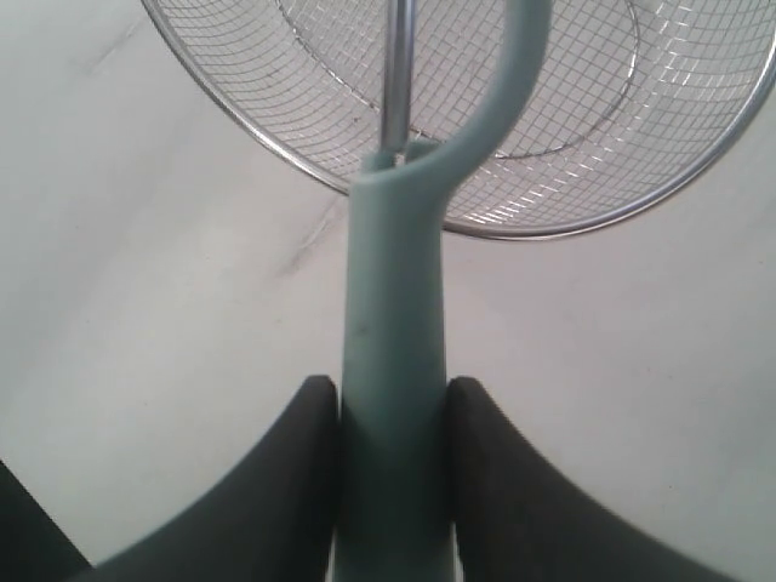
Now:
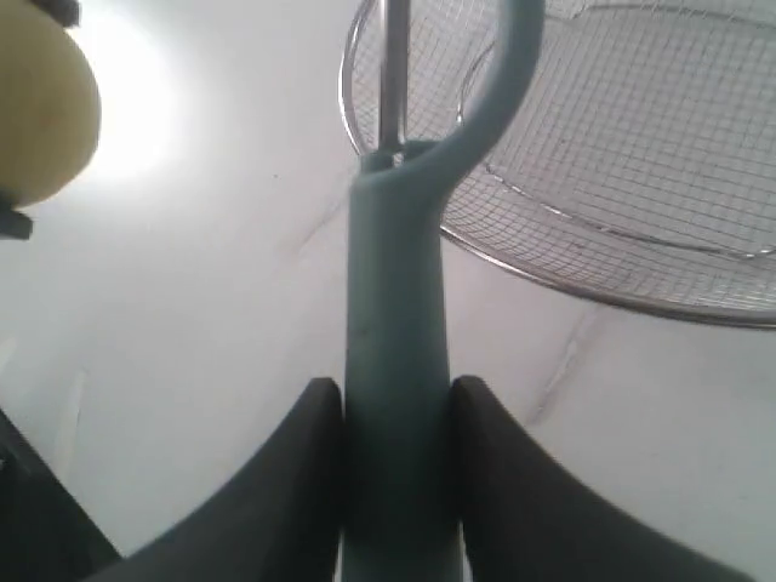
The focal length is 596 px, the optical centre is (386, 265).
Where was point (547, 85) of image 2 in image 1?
out of view
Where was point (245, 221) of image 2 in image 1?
[38, 30]
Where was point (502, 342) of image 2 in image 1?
[276, 200]
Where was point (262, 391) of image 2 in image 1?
[50, 216]
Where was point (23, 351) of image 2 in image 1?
out of view
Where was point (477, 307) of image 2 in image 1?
[259, 163]
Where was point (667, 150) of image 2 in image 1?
[451, 31]
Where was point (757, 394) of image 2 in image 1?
[468, 272]
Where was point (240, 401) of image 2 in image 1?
[29, 224]
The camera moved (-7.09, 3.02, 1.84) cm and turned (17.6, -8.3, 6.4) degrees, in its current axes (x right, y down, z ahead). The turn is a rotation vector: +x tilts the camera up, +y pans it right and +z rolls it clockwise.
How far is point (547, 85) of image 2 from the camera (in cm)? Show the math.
Same point in image 1: out of view, so can't triangulate
Depth by eye ≈ 34.2 cm
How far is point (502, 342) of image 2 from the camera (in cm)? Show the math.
Same point in image 1: (276, 200)
Lens distortion: small
With the camera's turn undone = (276, 200) rotated by (-17.6, 8.3, -6.4) degrees = (367, 392)
Parallax in x = 367 - 502 = -135 px
Pixels from centre = 367 - 386 = -19 px
Depth = (focal length × move right - pixels from centre × move ahead) / parallax = (596 × (-7.09) - (-19) × 1.84) / (-135) = (-4225.64 - (-34.96)) / (-135) = -4190.68 / (-135) = 31.0 cm
